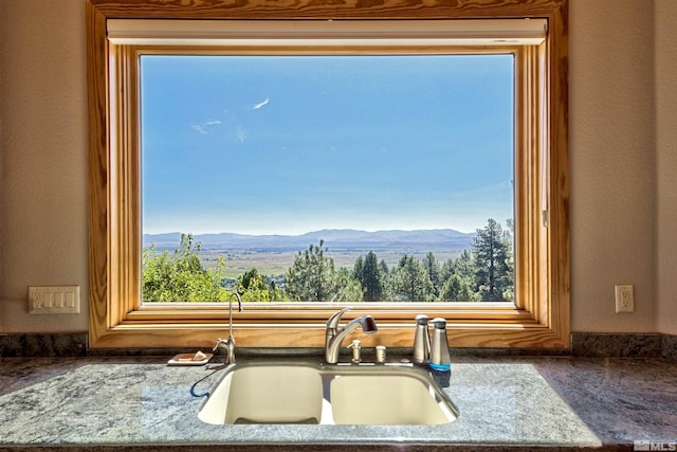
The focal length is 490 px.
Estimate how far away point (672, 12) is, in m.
1.935
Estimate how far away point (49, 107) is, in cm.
198.7
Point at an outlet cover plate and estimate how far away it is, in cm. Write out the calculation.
Pixel: (54, 300)
Endpoints: (29, 300), (79, 300)
Span in pixels = 79 − 29 = 50 px
Actual span ≈ 20.3 cm
Depth = focal length × actual span / span in pixels = 490 × 20.3 / 50 = 198.9 cm
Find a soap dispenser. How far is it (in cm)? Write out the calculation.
Pixel: (439, 346)
Endpoints: (438, 318), (440, 369)
Span in pixels = √((440 − 438)² + (369 − 318)²) = 51 px
Actual span ≈ 19.1 cm
Depth = focal length × actual span / span in pixels = 490 × 19.1 / 51 = 183.5 cm
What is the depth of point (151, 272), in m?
2.175
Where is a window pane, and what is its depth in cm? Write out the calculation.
Pixel: (328, 178)
Endpoints: (144, 178), (512, 178)
Span in pixels = 512 − 144 = 368 px
Actual span ≈ 161.7 cm
Depth = focal length × actual span / span in pixels = 490 × 161.7 / 368 = 215.3 cm
